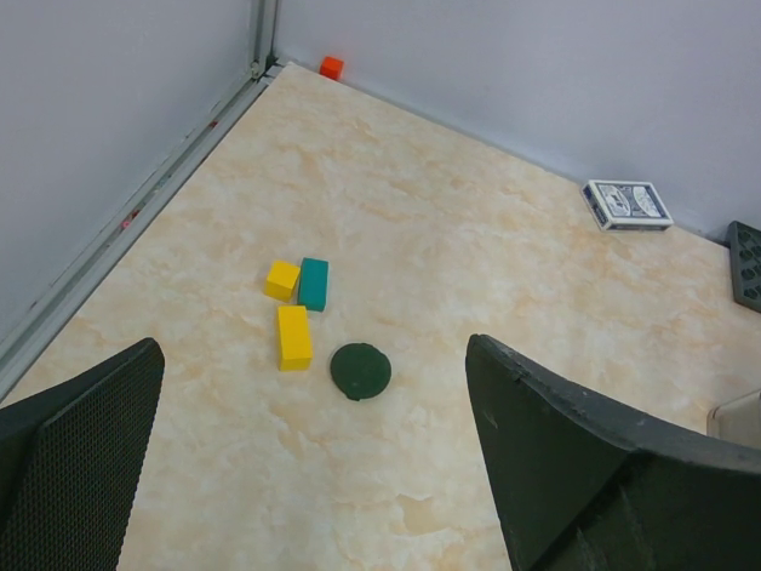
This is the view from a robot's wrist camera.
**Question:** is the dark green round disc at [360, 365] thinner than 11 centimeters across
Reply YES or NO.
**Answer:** YES

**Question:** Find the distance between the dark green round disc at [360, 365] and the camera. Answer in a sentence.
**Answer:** The scene depth at the dark green round disc at [360, 365] is 45.3 centimeters.

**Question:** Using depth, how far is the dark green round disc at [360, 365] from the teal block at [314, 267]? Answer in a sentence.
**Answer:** The teal block at [314, 267] lies at a distance from the dark green round disc at [360, 365] of about 10.4 centimeters.

